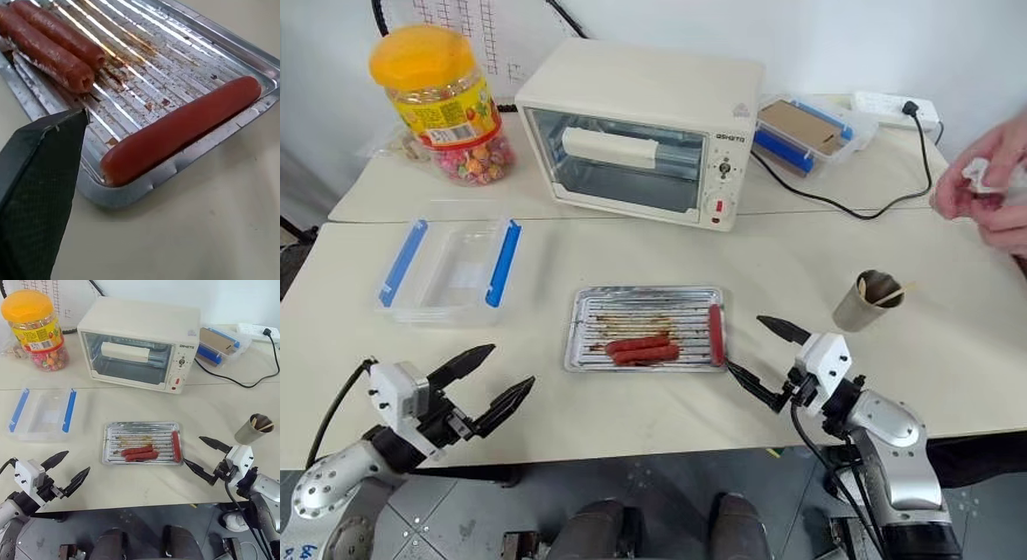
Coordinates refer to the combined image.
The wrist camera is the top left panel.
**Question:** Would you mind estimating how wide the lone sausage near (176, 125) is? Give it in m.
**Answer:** 0.017 m

